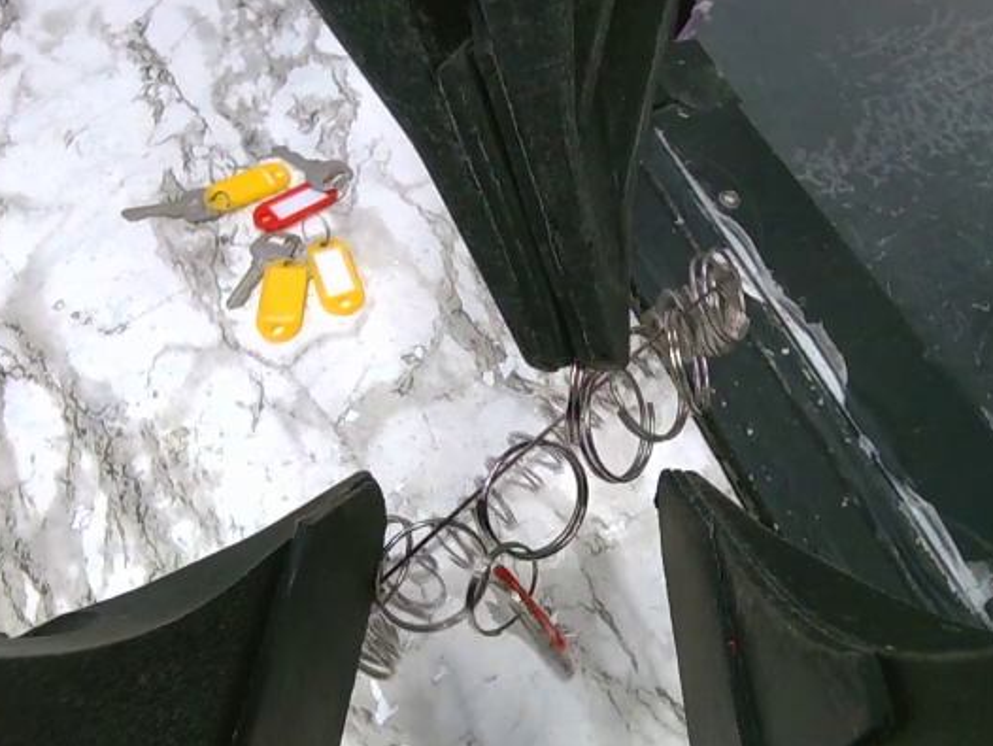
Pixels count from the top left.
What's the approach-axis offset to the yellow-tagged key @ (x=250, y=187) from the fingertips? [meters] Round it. Looks like 0.28 m.
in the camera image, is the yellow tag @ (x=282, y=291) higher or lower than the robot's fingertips In the camera image, the yellow tag @ (x=282, y=291) appears higher than the robot's fingertips.
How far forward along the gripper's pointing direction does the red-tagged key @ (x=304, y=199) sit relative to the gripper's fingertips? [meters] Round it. It's 0.27 m.
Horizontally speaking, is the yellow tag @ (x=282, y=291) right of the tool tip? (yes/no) No.
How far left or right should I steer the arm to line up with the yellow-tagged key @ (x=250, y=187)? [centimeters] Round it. Looks like 16 cm left.
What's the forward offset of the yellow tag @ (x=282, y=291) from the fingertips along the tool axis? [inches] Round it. Approx. 8 in.
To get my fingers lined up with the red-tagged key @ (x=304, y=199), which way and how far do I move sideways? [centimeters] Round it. Close to 13 cm left.
